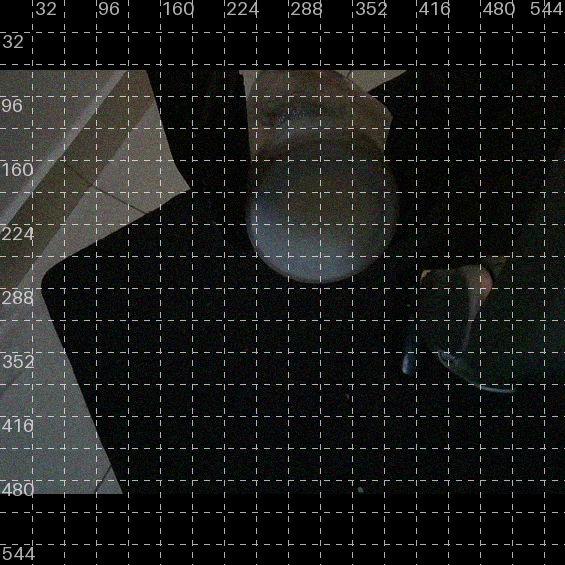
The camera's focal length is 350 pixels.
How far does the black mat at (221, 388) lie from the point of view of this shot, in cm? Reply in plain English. Depth: 55.3 cm.
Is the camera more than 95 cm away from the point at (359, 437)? nope
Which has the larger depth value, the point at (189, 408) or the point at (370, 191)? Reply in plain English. The point at (189, 408) is more distant.
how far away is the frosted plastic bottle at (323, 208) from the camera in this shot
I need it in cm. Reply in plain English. Its depth is about 7.7 cm.
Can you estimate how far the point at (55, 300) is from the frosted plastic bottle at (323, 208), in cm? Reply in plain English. Somewhere around 71.1 cm.
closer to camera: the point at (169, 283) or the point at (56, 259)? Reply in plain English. The point at (169, 283) is closer to the camera.
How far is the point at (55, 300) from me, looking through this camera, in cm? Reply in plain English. That's 64.2 cm.
